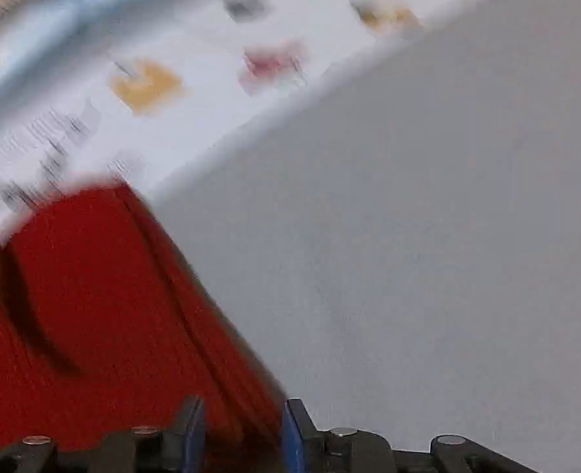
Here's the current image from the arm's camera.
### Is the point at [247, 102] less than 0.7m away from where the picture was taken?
yes

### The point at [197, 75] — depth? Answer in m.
The point at [197, 75] sits about 0.513m away.

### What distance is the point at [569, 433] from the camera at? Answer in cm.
21.4cm from the camera.

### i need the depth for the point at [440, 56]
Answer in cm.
43.3cm from the camera.

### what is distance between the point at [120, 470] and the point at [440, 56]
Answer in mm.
Close to 454mm.

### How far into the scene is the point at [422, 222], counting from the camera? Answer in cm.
Maybe 32.0cm.

